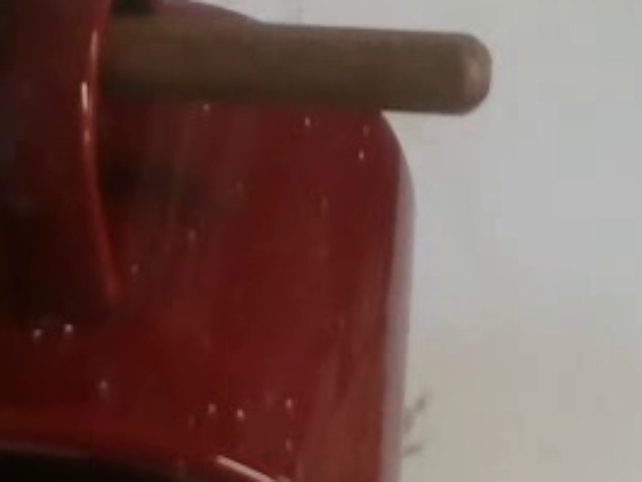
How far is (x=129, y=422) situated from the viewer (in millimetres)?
173

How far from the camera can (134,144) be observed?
203 millimetres

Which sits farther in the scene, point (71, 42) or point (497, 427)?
point (497, 427)

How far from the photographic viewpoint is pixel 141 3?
19.5cm

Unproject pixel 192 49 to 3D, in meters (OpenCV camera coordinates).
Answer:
(-0.015, -0.023, 0.173)

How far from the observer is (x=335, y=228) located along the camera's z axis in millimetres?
217

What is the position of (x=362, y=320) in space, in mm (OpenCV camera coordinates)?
(6, 12, 214)

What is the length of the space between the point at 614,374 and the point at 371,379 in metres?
0.195

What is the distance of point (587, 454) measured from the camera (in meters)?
0.376

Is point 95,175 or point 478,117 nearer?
point 95,175

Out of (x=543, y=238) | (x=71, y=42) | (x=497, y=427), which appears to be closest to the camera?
(x=71, y=42)

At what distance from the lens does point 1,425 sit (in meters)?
0.169

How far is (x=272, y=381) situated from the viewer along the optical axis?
191mm

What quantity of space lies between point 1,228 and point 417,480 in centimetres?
18.7

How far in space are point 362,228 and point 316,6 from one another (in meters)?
0.194

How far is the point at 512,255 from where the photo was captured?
0.397 m

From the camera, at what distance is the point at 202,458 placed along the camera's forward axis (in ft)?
0.574

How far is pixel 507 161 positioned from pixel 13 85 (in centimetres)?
26.2

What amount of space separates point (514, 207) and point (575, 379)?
0.167ft

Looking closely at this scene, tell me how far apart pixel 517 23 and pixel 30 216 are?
29.3cm

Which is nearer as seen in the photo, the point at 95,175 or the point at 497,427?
the point at 95,175

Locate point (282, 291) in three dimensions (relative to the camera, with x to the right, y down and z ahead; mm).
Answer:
(-5, 7, 201)

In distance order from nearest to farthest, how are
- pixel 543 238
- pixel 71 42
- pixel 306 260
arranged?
pixel 71 42, pixel 306 260, pixel 543 238
